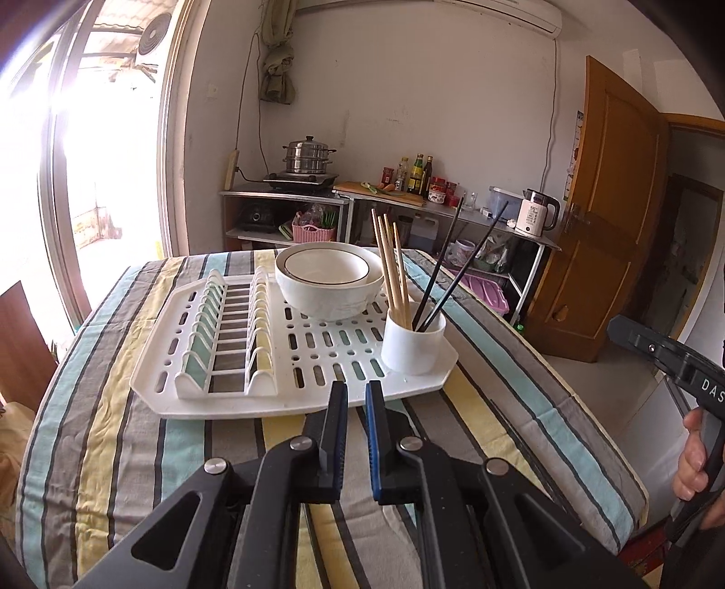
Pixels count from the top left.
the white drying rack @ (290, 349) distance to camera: 13.2in
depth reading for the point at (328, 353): 13.3in
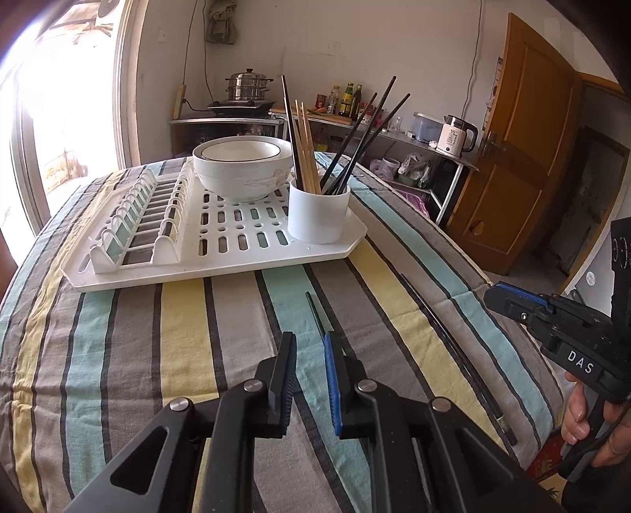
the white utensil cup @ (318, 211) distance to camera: 9.7in
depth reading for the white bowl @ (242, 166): 10.4in
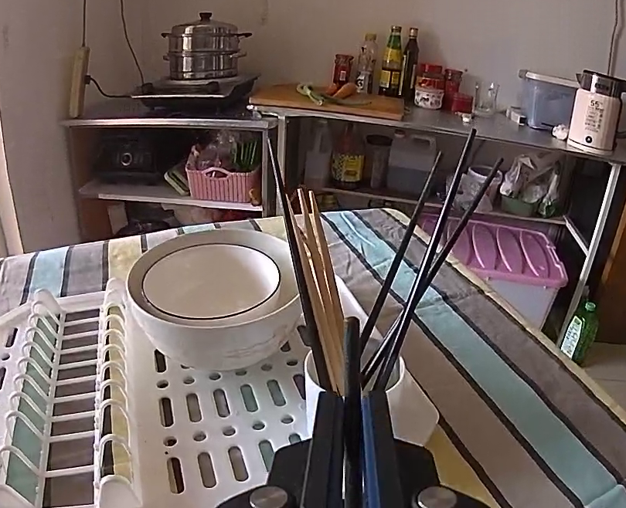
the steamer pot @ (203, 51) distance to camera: 55.0in
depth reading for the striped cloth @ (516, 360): 16.7in
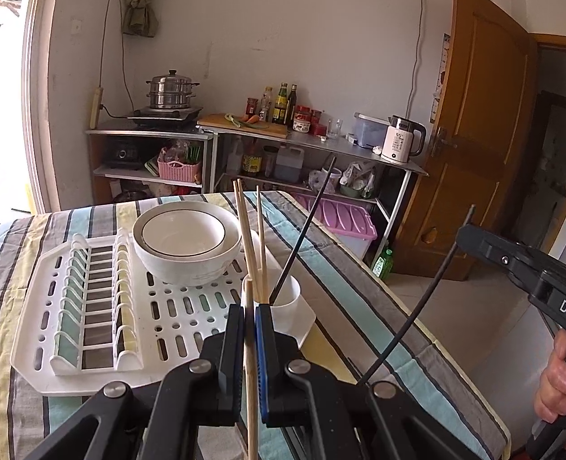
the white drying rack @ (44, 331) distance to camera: 9.0in
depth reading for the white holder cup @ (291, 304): 11.6in
